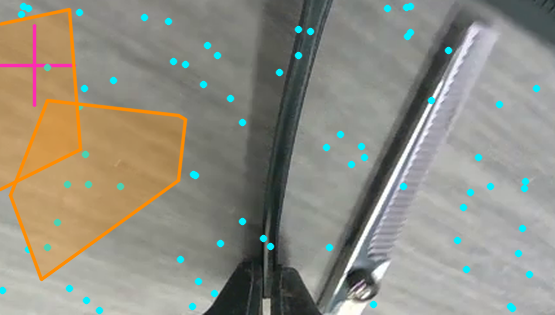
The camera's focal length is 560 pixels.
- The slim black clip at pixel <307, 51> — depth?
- Estimated at 11.8 cm.
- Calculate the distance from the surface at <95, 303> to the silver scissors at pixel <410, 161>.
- Estimated: 8.9 cm.
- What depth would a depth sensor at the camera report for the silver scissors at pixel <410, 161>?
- Around 14.1 cm.
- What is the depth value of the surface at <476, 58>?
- Roughly 13.1 cm.
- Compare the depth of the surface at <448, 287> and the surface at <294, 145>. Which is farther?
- The surface at <448, 287> sits farther back.
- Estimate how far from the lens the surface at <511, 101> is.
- Approximately 13.9 cm.
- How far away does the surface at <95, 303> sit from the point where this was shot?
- 14.2 cm, roughly.
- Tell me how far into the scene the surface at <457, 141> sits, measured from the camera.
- It's about 14.2 cm away.
